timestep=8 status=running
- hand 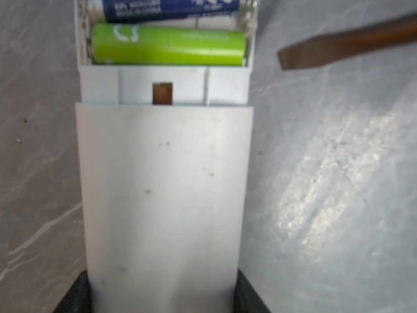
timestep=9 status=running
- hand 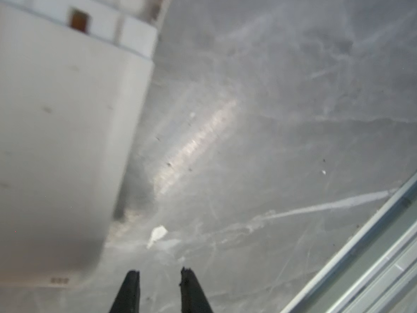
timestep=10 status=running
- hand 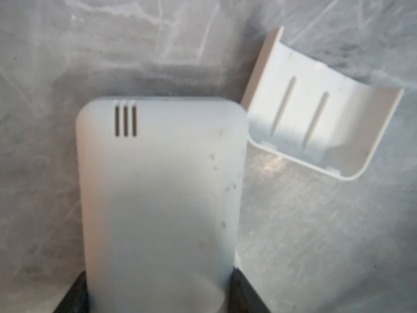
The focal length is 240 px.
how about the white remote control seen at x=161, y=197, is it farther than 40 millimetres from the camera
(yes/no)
Yes.
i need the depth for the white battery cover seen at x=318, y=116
That's 109 millimetres.
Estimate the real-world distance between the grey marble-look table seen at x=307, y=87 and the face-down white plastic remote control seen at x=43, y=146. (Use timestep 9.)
roughly 126 millimetres
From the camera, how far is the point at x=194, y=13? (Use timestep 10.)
It's roughly 83 millimetres from the lens.
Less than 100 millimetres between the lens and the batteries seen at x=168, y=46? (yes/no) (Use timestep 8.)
Yes.
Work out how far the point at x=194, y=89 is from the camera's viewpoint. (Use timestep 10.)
Roughly 89 millimetres.
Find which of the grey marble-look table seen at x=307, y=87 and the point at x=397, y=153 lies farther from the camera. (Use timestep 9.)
The point at x=397, y=153 is further.
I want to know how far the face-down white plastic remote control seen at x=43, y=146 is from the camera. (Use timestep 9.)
Looks like 71 millimetres.
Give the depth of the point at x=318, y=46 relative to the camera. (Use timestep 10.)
It's 102 millimetres away.
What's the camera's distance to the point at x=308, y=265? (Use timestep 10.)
Its depth is about 128 millimetres.
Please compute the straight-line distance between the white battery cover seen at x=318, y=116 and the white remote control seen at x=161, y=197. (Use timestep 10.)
Estimated: 74 millimetres.
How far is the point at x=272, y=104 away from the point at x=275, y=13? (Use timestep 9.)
38 millimetres or so.
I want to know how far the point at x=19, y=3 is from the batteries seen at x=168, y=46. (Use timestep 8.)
69 millimetres or so.
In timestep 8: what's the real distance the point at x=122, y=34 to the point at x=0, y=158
Best guess: 86 millimetres.
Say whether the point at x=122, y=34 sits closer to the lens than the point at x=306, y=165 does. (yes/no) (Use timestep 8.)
Yes.
